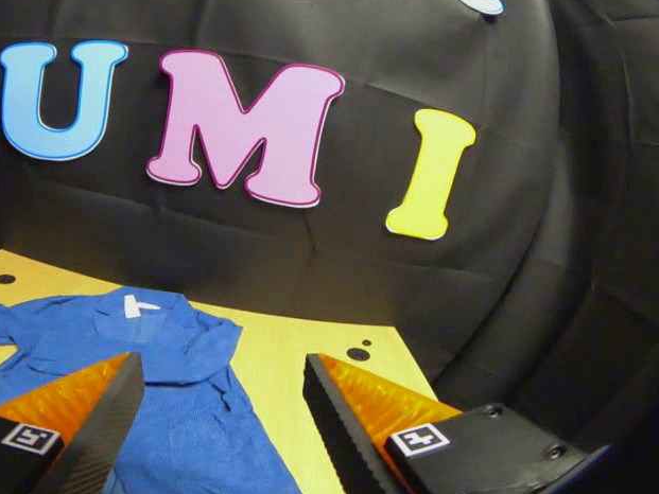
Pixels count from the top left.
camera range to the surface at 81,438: 6.3 centimetres
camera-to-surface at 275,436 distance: 43.3 centimetres
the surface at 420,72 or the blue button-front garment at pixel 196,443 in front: The blue button-front garment at pixel 196,443
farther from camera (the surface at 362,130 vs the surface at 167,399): The surface at 362,130
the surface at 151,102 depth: 52.3 centimetres
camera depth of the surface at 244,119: 56.9 centimetres
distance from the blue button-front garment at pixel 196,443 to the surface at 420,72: 81.6 centimetres
